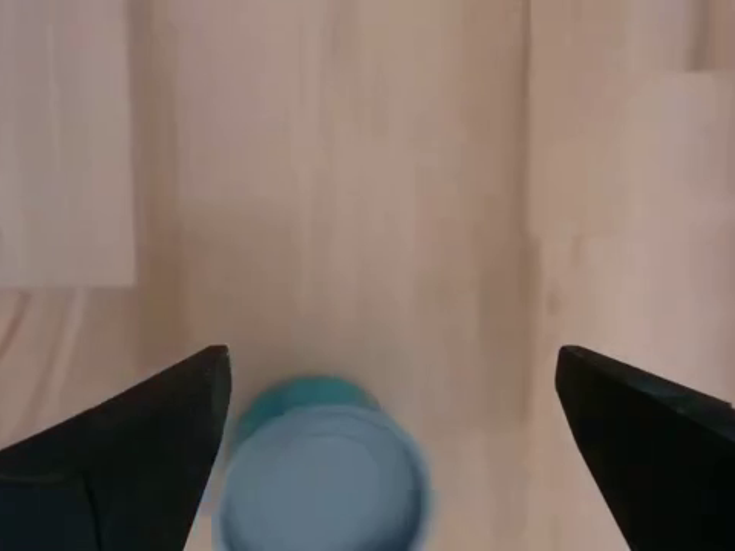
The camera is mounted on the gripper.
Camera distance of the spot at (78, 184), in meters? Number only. 0.149
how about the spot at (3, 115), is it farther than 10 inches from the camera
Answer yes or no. No
